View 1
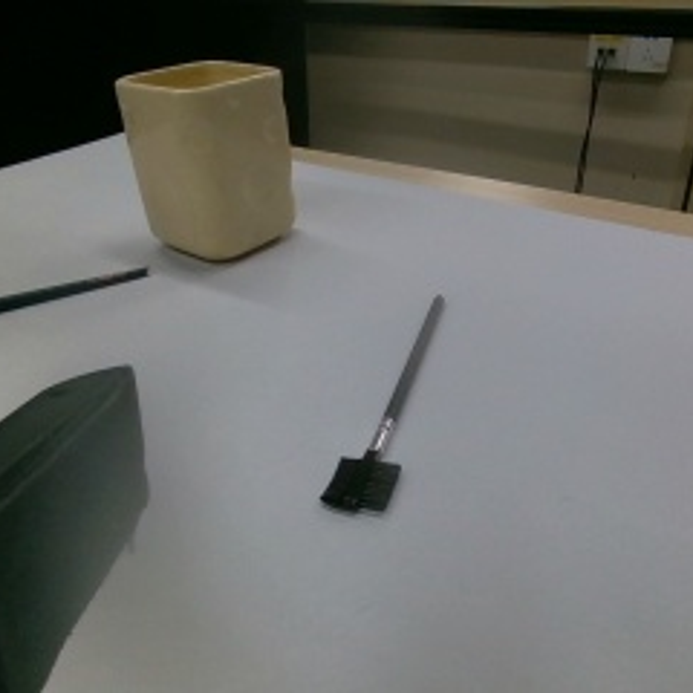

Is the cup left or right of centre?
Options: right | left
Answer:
left
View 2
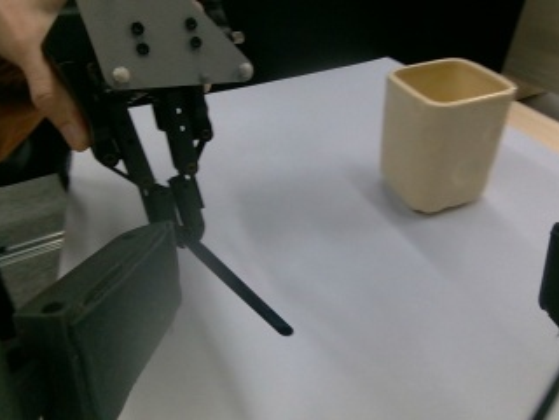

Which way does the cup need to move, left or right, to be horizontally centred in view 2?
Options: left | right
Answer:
left
